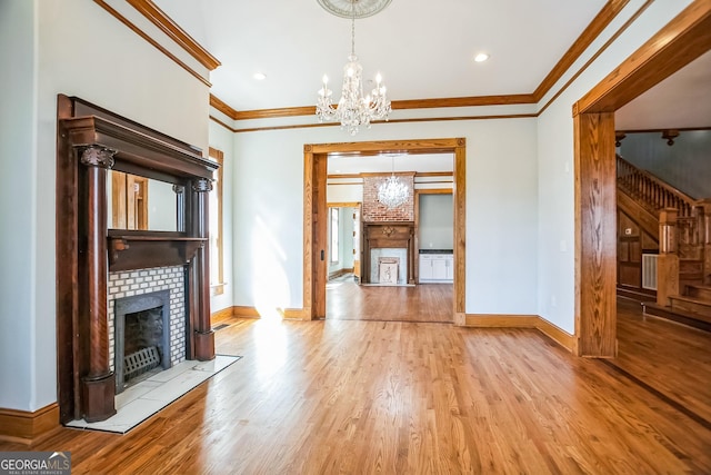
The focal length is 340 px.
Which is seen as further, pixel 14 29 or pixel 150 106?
pixel 150 106

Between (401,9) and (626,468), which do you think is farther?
(401,9)

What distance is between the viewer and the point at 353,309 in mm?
6008

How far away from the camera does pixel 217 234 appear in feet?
16.1

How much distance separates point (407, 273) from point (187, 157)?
776 centimetres

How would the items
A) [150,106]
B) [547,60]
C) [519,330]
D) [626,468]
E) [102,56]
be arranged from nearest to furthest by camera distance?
[626,468]
[102,56]
[150,106]
[547,60]
[519,330]

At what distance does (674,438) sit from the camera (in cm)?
198

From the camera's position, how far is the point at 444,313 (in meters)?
5.66

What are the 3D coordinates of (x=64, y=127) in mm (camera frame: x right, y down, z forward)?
(-1819, -688, 2137)

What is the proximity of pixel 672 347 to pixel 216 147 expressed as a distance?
6120mm

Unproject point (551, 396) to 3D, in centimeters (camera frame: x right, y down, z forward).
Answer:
(146, 118, 254)

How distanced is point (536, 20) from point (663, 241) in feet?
14.9

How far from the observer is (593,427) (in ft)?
6.91

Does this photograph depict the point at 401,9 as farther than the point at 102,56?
Yes

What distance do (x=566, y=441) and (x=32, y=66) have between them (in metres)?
3.78

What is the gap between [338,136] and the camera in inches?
201

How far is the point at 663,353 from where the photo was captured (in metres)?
3.53

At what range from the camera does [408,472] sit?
1688mm

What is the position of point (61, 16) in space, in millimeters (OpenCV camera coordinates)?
(-1845, -1388, 2143)

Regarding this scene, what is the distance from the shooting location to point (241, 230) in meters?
5.27

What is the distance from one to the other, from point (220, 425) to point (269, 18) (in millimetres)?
3249

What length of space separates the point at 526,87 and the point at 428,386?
3.88m

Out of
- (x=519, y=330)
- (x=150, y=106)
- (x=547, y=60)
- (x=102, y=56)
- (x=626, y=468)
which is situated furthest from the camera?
(x=519, y=330)
